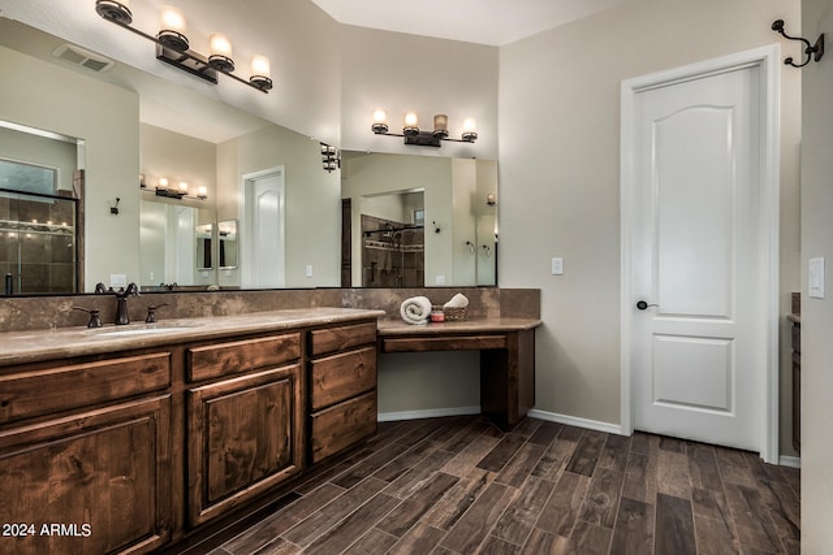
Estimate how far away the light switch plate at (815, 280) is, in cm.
112.9
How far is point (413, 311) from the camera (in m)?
2.752
